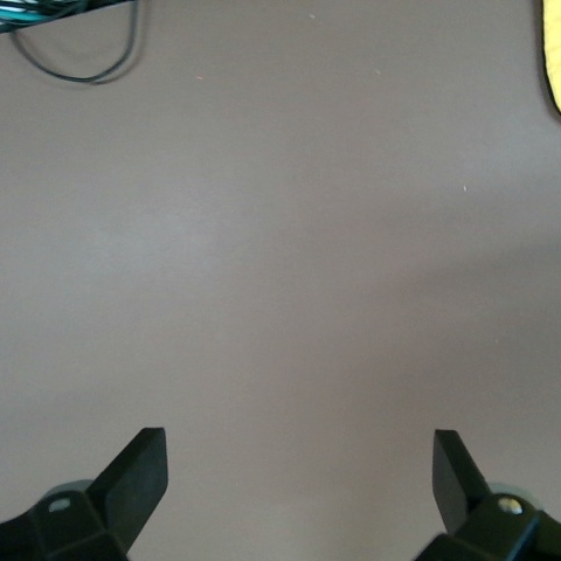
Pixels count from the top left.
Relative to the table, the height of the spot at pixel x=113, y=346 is 0 cm.
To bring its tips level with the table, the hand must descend 43 cm.
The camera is 59 cm above the table.
